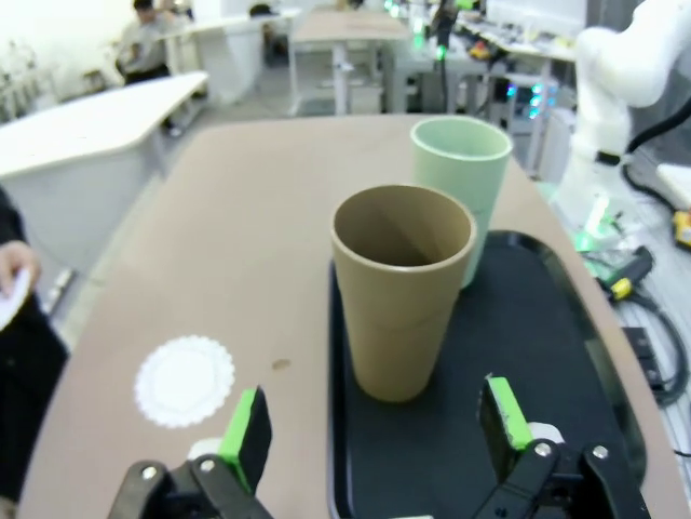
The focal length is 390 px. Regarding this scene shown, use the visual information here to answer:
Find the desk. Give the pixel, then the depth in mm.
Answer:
[271,216], 513 mm

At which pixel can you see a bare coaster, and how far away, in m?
(185, 378), 0.335 m

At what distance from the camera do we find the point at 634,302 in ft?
1.814

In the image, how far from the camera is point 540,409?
0.293m

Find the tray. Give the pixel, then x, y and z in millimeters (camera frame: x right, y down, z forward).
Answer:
[561, 358], at (206, 87, 328)

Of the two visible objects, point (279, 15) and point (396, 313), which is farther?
point (279, 15)

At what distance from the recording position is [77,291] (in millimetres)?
1682

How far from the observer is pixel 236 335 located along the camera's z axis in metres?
0.371

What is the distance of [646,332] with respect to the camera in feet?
1.616

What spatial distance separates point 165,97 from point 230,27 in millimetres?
2692

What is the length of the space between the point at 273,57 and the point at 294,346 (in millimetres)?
4896

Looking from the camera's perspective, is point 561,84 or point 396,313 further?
point 561,84

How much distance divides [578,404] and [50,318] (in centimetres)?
206.9

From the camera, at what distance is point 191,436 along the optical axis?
292mm

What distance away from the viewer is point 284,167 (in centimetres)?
61.5

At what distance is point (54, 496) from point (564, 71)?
15.879 feet

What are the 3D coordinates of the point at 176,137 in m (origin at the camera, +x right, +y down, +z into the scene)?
(-1.417, -1.084, 3.026)

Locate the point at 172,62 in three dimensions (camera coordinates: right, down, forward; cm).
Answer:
(-143.2, -169.9, 277.8)

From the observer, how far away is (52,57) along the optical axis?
3871 mm

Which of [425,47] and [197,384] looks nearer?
[197,384]
